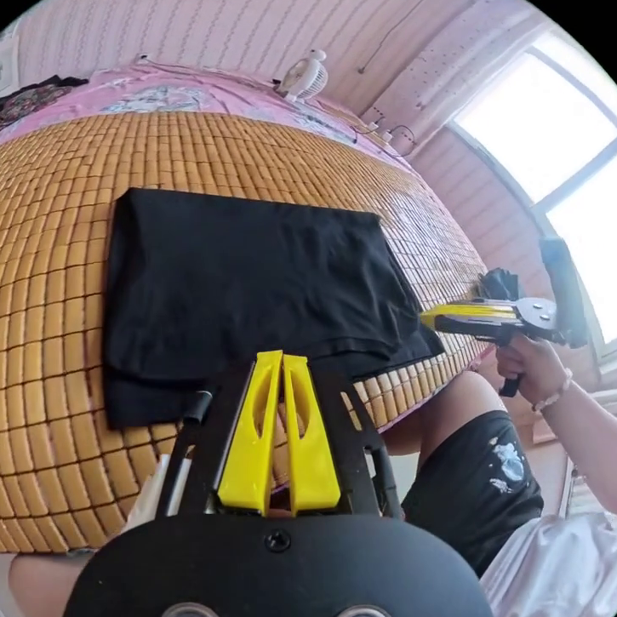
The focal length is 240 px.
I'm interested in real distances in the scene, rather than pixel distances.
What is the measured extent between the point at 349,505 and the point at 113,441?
0.20 m

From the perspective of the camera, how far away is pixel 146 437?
147mm

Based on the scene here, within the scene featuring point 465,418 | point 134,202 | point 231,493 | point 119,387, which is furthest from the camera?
point 465,418

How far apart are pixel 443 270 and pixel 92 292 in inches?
28.33

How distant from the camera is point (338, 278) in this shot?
0.34 m

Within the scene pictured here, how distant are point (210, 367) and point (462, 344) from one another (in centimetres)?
50.4

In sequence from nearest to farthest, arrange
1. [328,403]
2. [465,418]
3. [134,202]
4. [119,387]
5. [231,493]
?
[231,493]
[328,403]
[119,387]
[134,202]
[465,418]

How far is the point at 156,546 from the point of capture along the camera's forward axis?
2.8 centimetres

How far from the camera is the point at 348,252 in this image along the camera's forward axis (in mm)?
386

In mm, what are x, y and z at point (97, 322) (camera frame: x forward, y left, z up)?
(172, 198, -4)

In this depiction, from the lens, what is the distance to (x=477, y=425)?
307mm

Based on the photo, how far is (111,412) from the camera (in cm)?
13.9

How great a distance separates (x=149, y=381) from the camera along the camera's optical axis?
16.6 centimetres

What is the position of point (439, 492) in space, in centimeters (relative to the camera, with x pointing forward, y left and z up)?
(24.1, -19.3, -24.4)

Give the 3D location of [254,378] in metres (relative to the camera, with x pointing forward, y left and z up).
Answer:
(0.099, 0.024, -0.030)

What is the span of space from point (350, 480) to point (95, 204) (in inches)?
15.64

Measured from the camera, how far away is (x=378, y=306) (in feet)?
1.15

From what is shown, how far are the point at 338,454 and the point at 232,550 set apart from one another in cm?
4.3

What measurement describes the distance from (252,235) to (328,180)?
32.1 cm

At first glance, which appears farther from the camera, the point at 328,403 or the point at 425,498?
the point at 425,498

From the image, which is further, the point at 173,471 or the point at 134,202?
the point at 134,202

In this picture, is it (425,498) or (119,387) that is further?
(425,498)

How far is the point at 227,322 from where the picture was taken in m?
0.23
